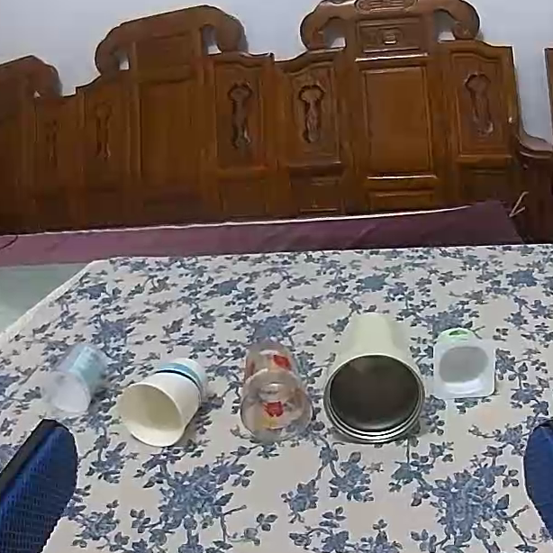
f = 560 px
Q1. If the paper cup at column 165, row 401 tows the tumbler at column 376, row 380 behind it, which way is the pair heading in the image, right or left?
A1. left

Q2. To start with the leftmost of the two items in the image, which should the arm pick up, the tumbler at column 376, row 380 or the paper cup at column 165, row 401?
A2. the paper cup

